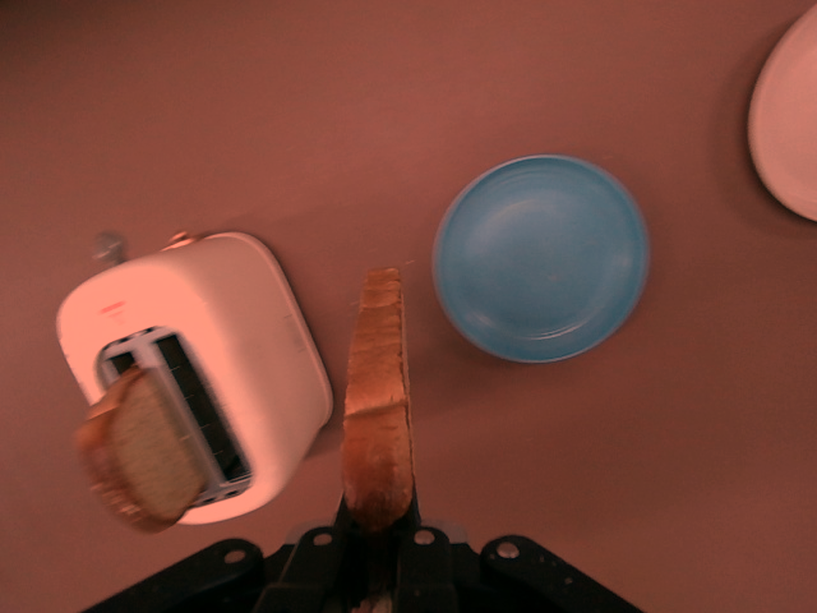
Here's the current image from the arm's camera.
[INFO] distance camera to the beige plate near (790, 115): 0.436 m
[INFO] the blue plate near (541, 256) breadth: 0.204 m
